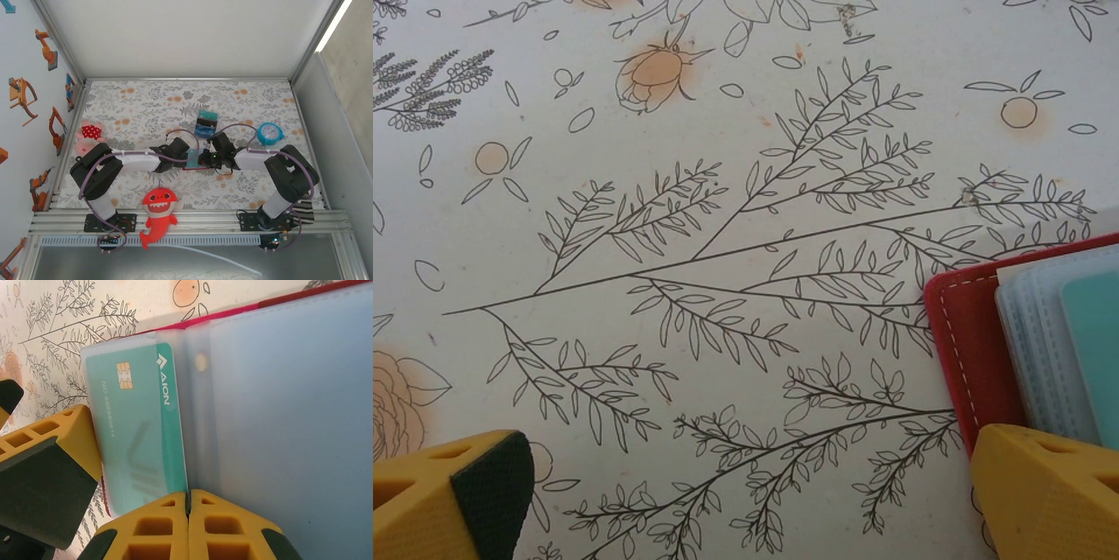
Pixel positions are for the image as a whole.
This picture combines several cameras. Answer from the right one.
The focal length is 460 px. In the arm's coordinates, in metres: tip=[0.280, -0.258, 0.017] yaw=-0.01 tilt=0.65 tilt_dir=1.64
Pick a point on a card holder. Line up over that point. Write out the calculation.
Card holder: at (962, 351)
Going straight down, the gripper lands at: (753, 444)
Error right in the picture ~ 0.046 m
Error up in the picture ~ 0.019 m
Picture right, in the arm's axes = (cos(yaw), sin(yaw)) = (cos(-0.01), sin(-0.01)) = (1.000, -0.010)
Picture up, in the arm's axes = (-sin(yaw), cos(yaw)) = (0.010, 1.000)
Move = error right * picture right + error up * picture up = 0.046 * (1.000, -0.010) + 0.019 * (0.010, 1.000) = (0.046, 0.019) m
Goal = tip + move = (0.280, -0.258) + (0.046, 0.019) = (0.326, -0.239) m
Length of the move = sqrt(0.046**2 + 0.019**2) = 0.050 m
Already lined up (within 0.02 m)? 0.050 >= 0.02, so no
